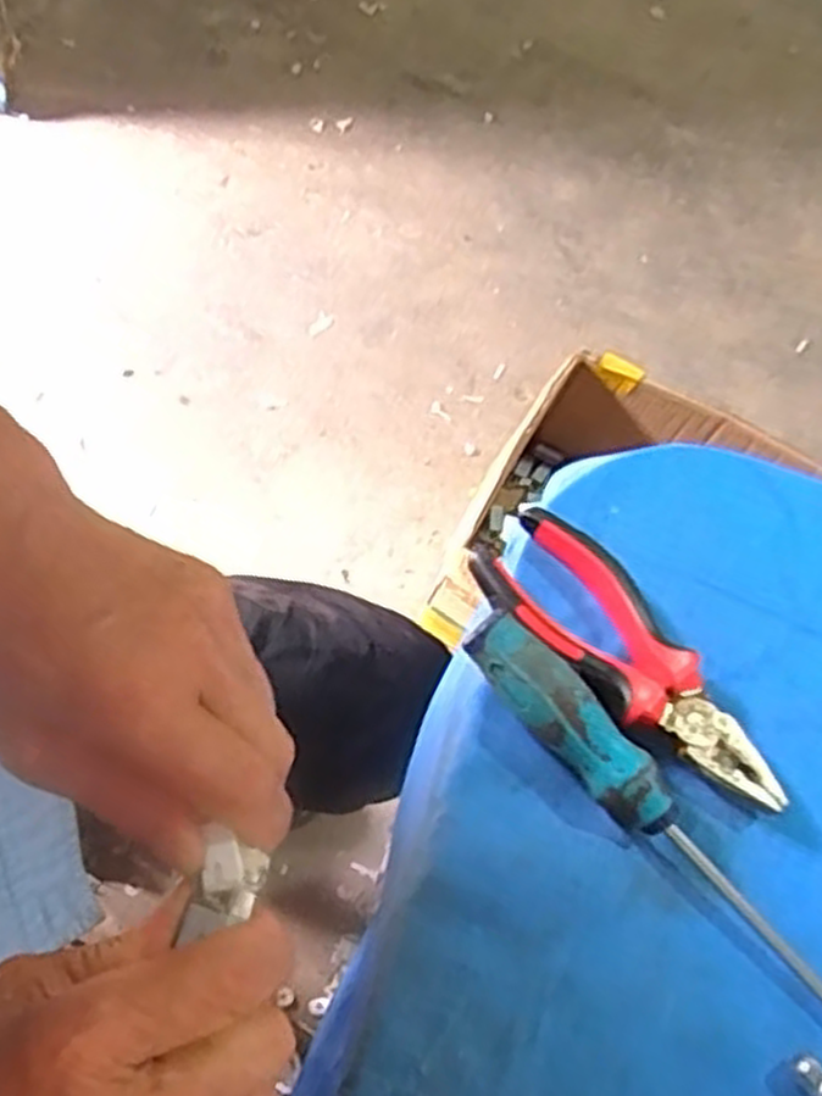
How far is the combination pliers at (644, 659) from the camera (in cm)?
42.2
